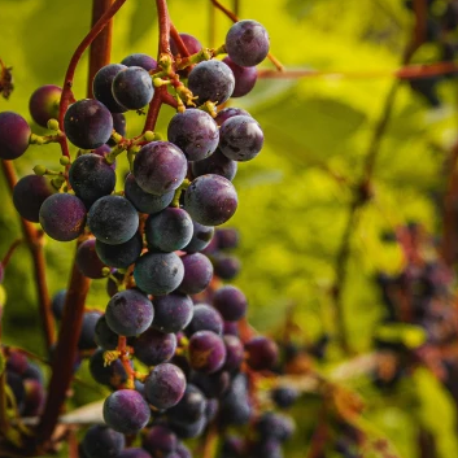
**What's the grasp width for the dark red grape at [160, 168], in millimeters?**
14 millimeters.

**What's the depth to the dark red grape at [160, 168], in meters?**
0.294 meters.

